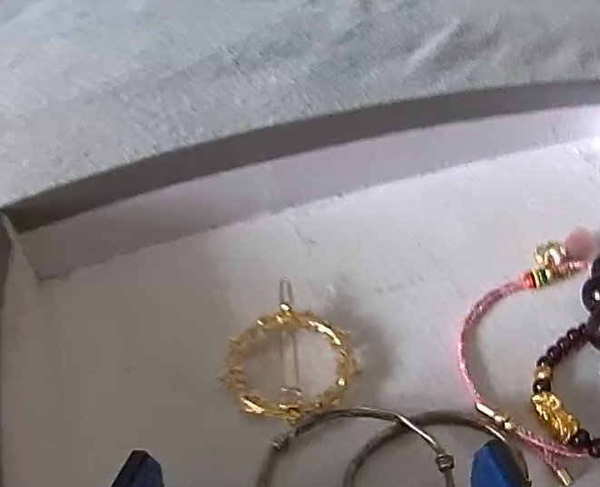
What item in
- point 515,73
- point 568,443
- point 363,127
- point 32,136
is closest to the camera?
point 568,443

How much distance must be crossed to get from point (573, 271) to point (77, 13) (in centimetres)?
51.0

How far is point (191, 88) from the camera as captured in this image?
0.328 m

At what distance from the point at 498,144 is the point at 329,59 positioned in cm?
15.6

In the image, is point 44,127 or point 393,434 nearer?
point 393,434

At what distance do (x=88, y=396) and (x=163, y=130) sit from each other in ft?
0.565

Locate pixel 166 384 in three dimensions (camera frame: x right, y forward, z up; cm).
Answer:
(-4.0, 15.9, -4.1)

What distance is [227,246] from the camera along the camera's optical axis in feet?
0.670

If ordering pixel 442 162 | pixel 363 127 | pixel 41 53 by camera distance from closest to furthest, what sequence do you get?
pixel 363 127, pixel 442 162, pixel 41 53

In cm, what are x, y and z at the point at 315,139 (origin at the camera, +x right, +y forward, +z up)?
(0.6, 20.8, 3.9)

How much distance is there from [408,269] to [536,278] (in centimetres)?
4.5

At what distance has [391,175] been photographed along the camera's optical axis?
0.748ft

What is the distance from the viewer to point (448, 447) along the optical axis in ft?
0.458

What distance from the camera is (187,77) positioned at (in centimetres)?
34.1

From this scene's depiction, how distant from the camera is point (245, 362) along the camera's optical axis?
0.164 metres

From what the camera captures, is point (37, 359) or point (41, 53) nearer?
point (37, 359)

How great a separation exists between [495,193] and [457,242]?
3.9 centimetres

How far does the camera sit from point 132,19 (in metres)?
0.453

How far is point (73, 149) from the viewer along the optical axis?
0.922 ft

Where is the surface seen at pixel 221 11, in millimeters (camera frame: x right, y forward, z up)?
(-67, 446, 199)

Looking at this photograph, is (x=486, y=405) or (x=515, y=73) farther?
(x=515, y=73)

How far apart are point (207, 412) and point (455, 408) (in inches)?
2.78

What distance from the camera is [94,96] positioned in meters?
0.330
